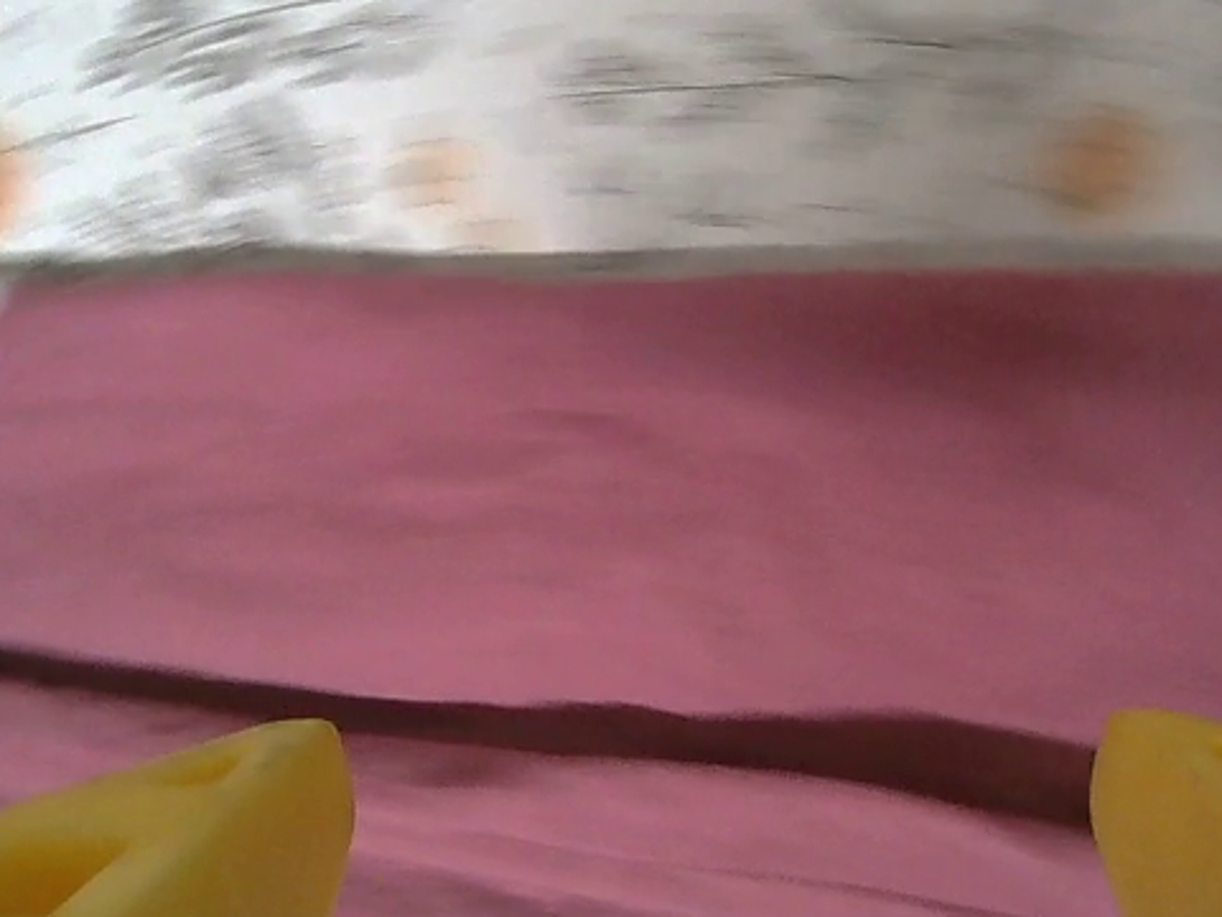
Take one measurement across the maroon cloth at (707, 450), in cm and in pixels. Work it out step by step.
Actual size ≈ 8.3 cm
Opposite edges: (697, 711), (715, 281)
Apparent size = sqrt((715 - 697)^2 + (711 - 281)^2) = 430 px
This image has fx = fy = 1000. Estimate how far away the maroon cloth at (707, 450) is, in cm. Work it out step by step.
Distance = focal length * actual size / apparent size = 1000 * 8.3 / 430 = 19.3 cm
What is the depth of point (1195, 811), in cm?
7.6
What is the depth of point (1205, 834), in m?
0.07
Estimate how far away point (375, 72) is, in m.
0.21
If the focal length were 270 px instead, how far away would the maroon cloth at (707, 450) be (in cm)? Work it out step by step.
Distance = focal length * actual size / apparent size = 270 * 8.3 / 430 = 5.2 cm
